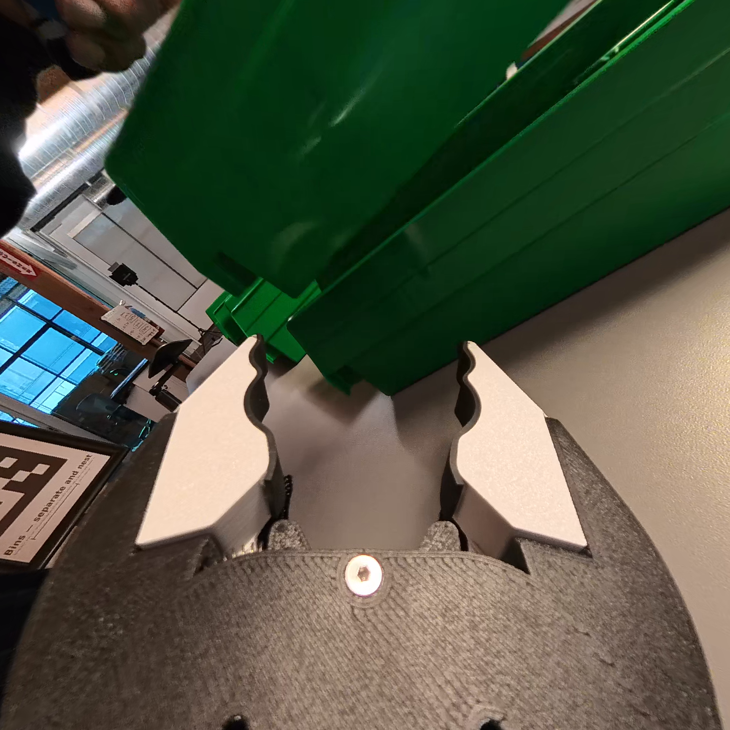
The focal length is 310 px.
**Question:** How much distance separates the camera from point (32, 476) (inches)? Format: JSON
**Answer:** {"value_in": 22.9}

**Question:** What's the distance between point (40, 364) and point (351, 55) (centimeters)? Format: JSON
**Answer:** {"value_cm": 693.1}

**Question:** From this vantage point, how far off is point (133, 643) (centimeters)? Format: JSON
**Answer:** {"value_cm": 4.3}

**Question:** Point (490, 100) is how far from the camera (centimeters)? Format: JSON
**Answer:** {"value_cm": 20.3}

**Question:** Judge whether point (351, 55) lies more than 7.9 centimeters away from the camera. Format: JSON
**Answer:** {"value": true}

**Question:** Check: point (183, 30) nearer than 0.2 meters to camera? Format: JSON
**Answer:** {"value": true}

